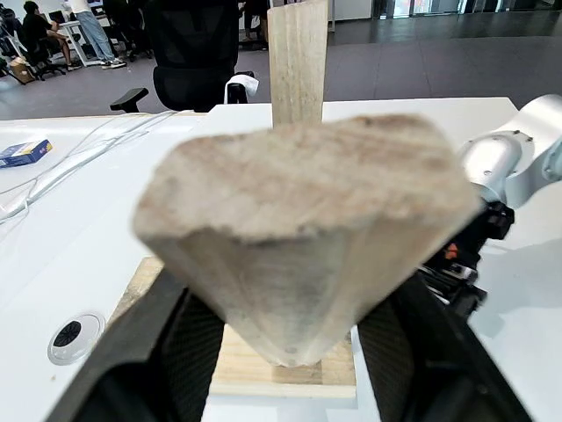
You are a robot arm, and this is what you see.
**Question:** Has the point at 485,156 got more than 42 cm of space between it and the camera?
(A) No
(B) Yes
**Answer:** A

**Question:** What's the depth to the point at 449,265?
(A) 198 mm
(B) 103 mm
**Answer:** A

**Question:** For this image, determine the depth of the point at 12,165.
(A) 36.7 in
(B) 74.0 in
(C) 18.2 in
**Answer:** C

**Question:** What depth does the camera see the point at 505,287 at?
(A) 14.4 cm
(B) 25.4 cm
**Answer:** B

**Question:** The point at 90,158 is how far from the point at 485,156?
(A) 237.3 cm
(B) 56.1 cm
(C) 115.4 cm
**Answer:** B

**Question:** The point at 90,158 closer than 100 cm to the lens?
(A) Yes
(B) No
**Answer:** A

